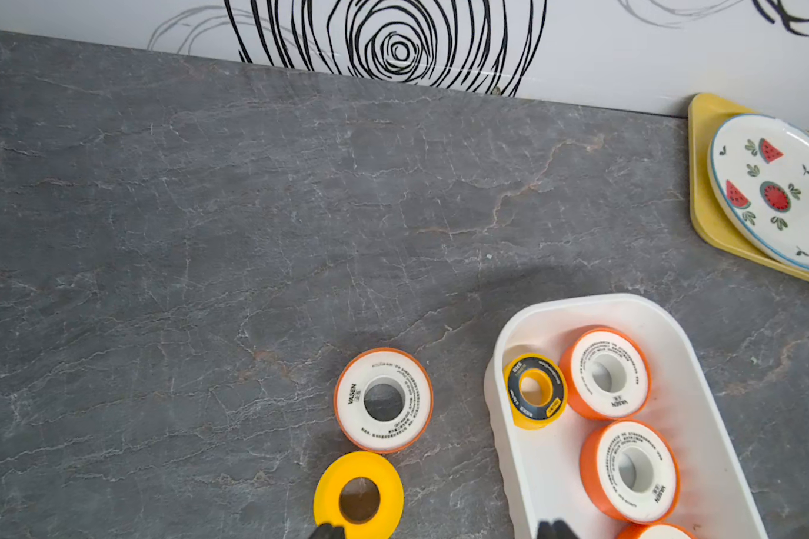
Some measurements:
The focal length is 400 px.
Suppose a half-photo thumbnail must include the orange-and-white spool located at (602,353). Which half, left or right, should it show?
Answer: Right
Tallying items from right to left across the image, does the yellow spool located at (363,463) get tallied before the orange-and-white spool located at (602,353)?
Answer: No
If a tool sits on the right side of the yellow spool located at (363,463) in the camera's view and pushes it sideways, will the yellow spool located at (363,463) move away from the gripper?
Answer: Yes
